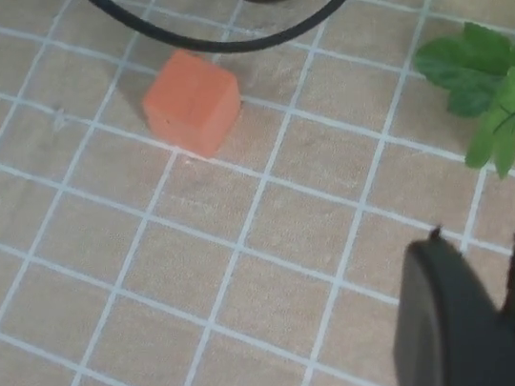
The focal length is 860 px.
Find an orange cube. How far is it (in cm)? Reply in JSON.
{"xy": [190, 102], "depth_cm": 42.3}
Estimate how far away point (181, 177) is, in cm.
44.3
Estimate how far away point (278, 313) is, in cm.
40.0
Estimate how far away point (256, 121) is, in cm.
45.3
